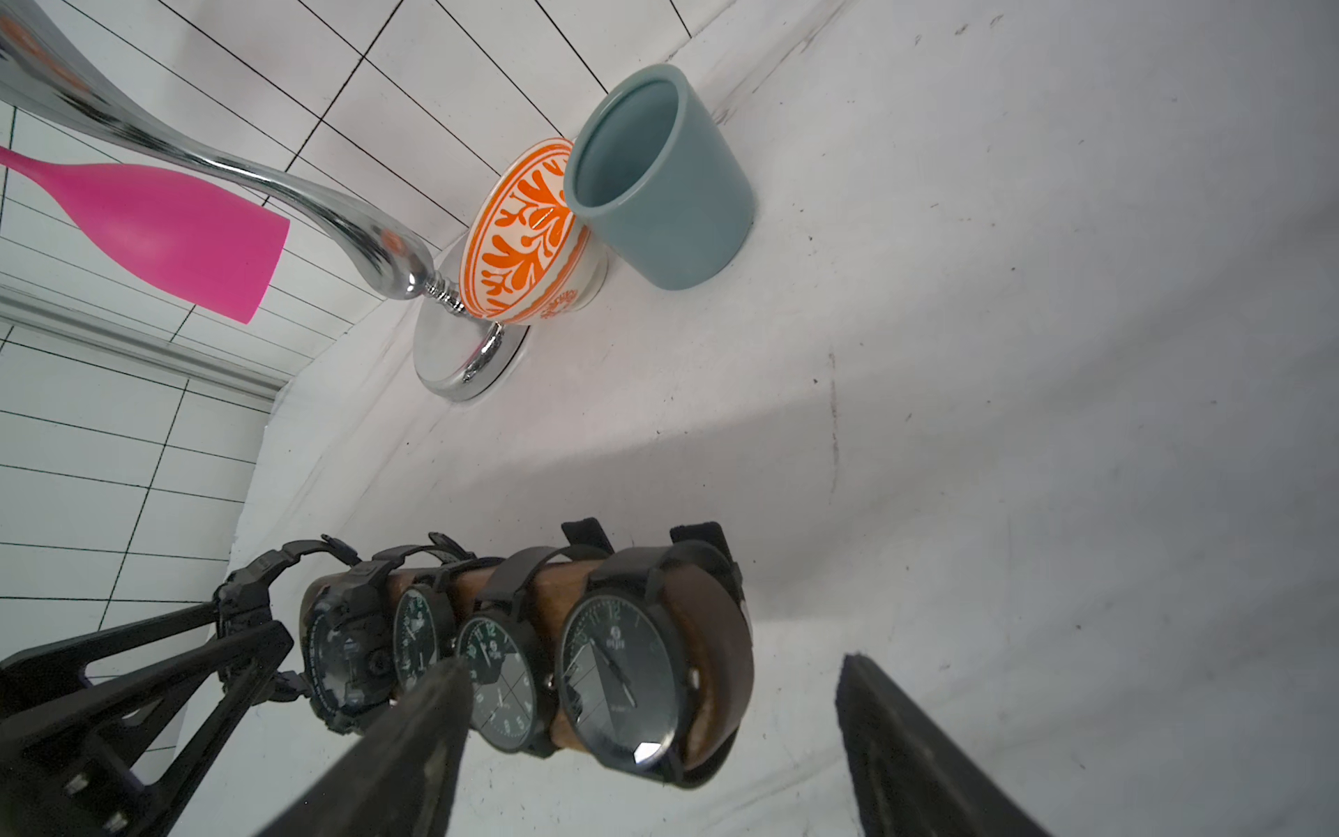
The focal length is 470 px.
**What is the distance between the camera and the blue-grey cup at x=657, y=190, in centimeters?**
approx. 20.6 centimeters

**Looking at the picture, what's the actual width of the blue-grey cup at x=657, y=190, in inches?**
approx. 2.9 inches

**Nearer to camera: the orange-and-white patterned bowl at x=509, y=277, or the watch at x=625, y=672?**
the watch

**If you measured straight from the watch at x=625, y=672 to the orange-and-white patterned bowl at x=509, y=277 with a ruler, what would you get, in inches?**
approx. 11.0 inches

